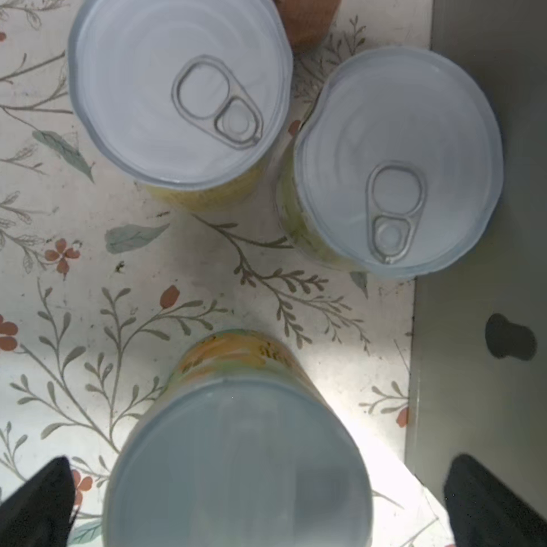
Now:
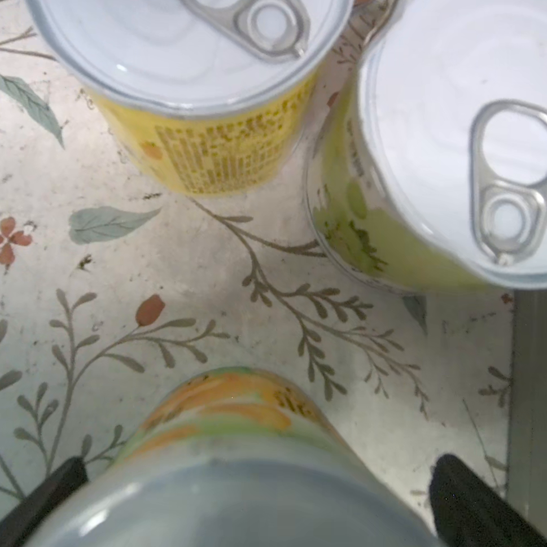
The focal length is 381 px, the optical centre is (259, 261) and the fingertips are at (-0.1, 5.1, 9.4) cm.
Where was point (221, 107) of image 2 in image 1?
[208, 182]
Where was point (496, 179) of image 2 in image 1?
[383, 212]
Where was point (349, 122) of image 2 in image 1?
[292, 178]
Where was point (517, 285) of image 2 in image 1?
[395, 276]
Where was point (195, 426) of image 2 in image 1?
[212, 366]
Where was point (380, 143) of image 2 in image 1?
[310, 195]
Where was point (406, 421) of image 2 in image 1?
[354, 358]
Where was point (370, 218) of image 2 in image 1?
[310, 235]
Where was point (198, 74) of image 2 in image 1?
[193, 161]
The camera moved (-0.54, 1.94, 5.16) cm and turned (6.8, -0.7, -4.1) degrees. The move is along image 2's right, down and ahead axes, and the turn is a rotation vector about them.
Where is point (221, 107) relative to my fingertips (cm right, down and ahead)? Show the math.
Same point in image 1: (208, 182)
Lens distortion: small
With the camera's turn undone = (208, 182) rotated by (-6.8, 0.7, 4.1) degrees = (218, 225)
Disparity in y = 225 − 107 = 118 px
Pixels from centre = 225 − 261 = -36 px
Depth = (focal length × move down − pixels from centre × move ahead) ÷ disparity = (381 × 1.94 − (-36) × 5.16) ÷ 118 = (739.14 − (-185.76)) ÷ 118 = 924.9 ÷ 118 = 7.8 cm
Right of the camera ≈ -0.8 cm
Down from the camera ≈ -3.0 cm
Offset = (right, down, depth) − fingertips = (-0.8, -3.0, 7.8) − (-0.1, 5.1, 9.4) = (-0.7, -8.1, -1.6) cm
Is that point where the fingertips would close? no
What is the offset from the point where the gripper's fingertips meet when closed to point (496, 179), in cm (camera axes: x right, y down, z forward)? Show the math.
Same point in image 1: (383, 212)
Lens distortion: small
With the camera's turn undone = (383, 212) rotated by (-6.8, 0.7, 4.1) degrees = (389, 266)
Disparity in x = 389 − 496 = -107 px
Pixels from centre = 389 − 259 = 130 px
Depth = (focal length × move right − pixels from centre × move ahead) ÷ disparity = (381 × (-0.54) − 130 × 5.16) ÷ (-107) = (-205.74 − 670.8) ÷ (-107) = -876.54 ÷ (-107) = 8.2 cm
Right of the camera = (x − centre x) × depth ÷ focal length = (496 − 259) × 8.2 ÷ 381 = 5.1 cm
Down from the camera = (y − centre y) × depth ÷ focal length = (179 − 261) × 8.2 ÷ 381 = -1.8 cm
Offset = (right, down, depth) − fingertips = (5.1, -1.8, 8.2) − (-0.1, 5.1, 9.4) = (5.2, -6.9, -1.2) cm
Is that point where the fingertips would close? no
